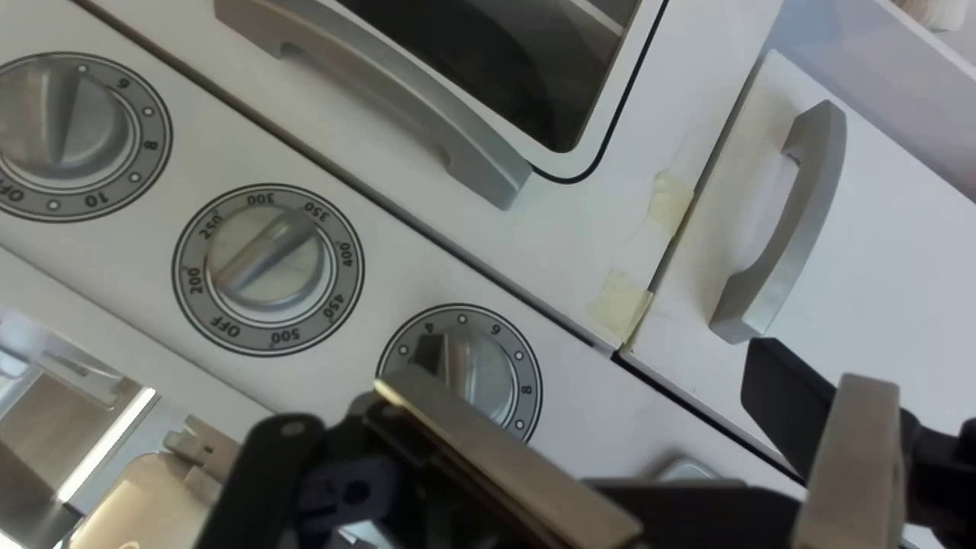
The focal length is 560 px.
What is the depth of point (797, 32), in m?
0.339
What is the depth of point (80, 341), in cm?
15.5
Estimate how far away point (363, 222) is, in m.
0.190
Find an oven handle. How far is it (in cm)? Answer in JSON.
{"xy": [757, 287], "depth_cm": 20.4}
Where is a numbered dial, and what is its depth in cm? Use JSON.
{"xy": [269, 250], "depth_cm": 16.6}
